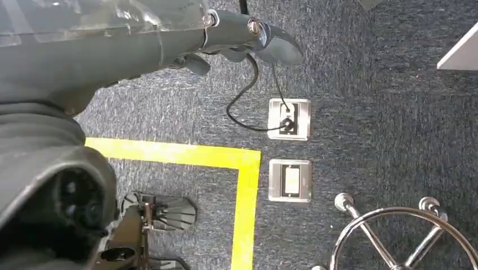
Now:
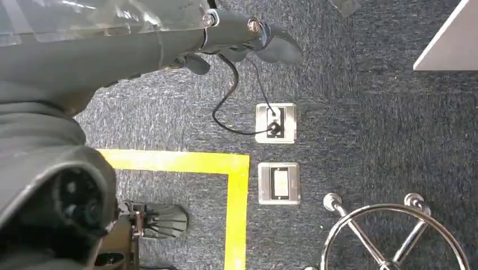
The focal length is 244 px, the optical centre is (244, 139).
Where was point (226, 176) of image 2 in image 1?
[236, 171]
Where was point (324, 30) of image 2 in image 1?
[343, 24]
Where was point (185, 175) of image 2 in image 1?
[195, 168]
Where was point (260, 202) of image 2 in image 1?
[269, 198]
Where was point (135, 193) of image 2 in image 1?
[144, 184]
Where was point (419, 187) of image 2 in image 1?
[436, 190]
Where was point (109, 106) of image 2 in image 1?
[119, 96]
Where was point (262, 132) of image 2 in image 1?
[275, 128]
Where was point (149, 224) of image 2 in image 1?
[157, 216]
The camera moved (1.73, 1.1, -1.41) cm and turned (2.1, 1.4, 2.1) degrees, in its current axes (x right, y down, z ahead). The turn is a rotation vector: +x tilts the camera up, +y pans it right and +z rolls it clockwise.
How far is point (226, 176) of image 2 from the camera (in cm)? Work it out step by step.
In image 1: (236, 171)
Lens distortion: small
Without the rotation = (236, 171) rotated by (-2.1, -1.4, -2.1) degrees = (231, 181)
Shift in x = 231 - 226 = 5 px, too small to triangulate
Depth by eye: about 73.4 cm
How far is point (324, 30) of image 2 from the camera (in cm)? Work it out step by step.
In image 1: (343, 24)
Lens distortion: small
Without the rotation = (343, 24) rotated by (-2.1, -1.4, -2.1) degrees = (331, 32)
Shift in x = 331 - 324 = 7 px, too small to triangulate
Depth by eye: about 72.4 cm
